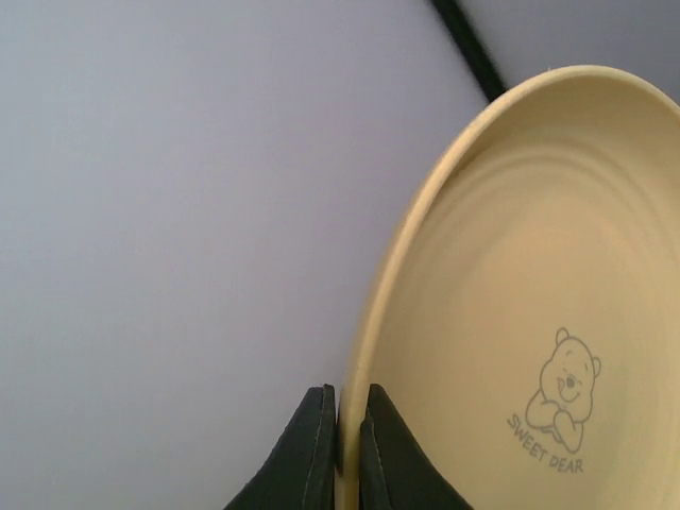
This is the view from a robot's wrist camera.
Ranking the surface at (x=648, y=482) and the surface at (x=585, y=36) by depth, the farther comes out as the surface at (x=585, y=36).
The surface at (x=662, y=60) and the surface at (x=6, y=223) differ in depth, and the closer of them is the surface at (x=6, y=223).
The scene depth at the surface at (x=457, y=384) is 0.132 m.
From the look of it, the surface at (x=386, y=158) is 0.598 m from the camera.
The camera sees the surface at (x=100, y=32) at a depth of 0.377 m.
The surface at (x=662, y=60) and the surface at (x=100, y=32) sit about 0.645 m from each other.
